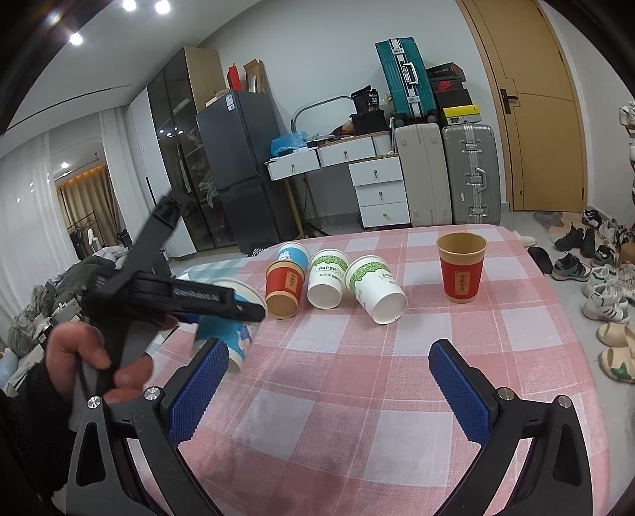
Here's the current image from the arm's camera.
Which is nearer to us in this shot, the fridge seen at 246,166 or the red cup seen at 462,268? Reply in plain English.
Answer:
Checking the fridge seen at 246,166 against the red cup seen at 462,268, the one with less depth is the red cup.
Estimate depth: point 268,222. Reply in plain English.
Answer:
From where the picture was taken, point 268,222 is about 201 cm away.
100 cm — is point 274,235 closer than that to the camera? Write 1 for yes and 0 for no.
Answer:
0
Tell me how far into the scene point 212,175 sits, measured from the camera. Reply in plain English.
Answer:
The camera sees point 212,175 at a depth of 192 cm.
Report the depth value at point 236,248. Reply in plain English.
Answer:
Seen from the camera, point 236,248 lies at a depth of 244 cm.
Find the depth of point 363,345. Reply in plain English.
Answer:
In this image, the depth of point 363,345 is roughly 30 cm.
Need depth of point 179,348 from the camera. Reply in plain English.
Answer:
From where the picture was taken, point 179,348 is about 39 cm away.
